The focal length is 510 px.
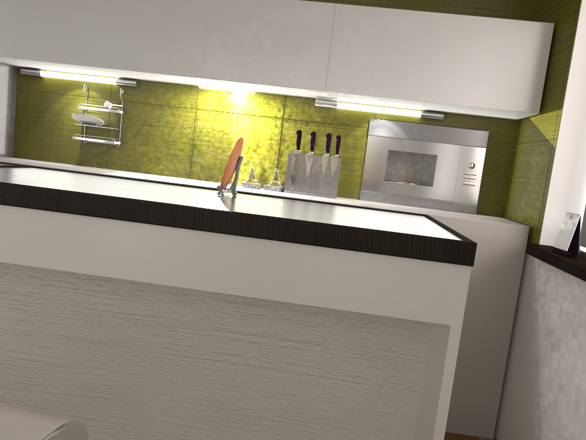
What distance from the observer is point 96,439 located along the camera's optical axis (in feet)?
4.92

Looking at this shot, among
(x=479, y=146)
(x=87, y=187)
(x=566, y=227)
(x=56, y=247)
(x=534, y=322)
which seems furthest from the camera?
(x=479, y=146)

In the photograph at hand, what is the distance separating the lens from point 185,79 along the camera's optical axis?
274 centimetres

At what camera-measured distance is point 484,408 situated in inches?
100

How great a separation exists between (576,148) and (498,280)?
0.70 m

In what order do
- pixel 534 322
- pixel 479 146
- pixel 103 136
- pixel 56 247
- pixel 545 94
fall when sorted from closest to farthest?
pixel 56 247
pixel 534 322
pixel 545 94
pixel 479 146
pixel 103 136

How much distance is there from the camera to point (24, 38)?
2.70 meters

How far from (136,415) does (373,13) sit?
2.08 metres

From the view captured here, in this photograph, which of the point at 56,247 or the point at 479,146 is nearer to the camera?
the point at 56,247

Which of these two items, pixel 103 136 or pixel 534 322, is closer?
pixel 534 322

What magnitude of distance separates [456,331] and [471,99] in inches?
66.2

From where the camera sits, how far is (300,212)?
1.38 m

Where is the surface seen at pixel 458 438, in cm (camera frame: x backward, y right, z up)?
(-252, 82, -108)

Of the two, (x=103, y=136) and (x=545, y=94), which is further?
(x=103, y=136)

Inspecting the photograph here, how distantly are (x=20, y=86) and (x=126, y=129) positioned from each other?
703mm

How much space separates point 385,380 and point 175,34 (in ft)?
6.72

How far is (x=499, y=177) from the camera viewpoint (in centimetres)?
286

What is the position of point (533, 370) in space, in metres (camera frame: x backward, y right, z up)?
(-2.23, 1.06, -0.66)

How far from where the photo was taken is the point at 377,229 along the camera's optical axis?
121 centimetres

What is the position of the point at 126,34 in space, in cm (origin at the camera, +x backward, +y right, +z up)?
(-264, -87, 97)

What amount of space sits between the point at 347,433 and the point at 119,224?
0.84 meters

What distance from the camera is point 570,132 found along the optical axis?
2.28 metres

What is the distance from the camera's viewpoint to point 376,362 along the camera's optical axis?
4.57ft
